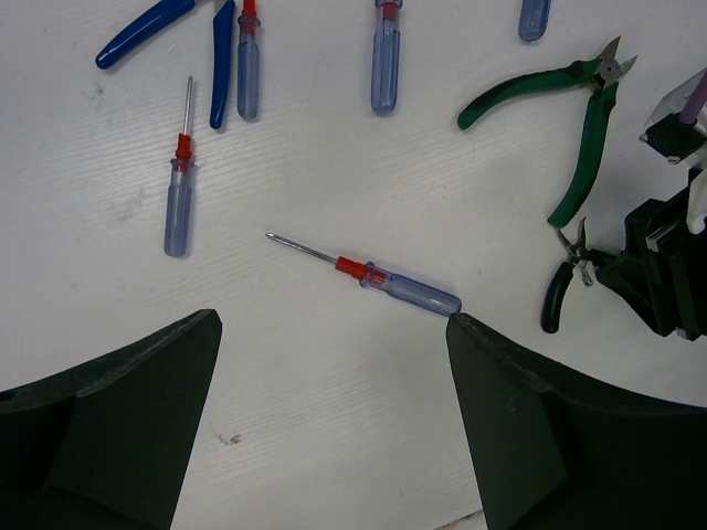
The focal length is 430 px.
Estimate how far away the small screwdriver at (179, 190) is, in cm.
30.6
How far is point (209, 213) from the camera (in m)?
0.316
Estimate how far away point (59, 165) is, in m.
0.300
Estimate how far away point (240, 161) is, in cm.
31.6
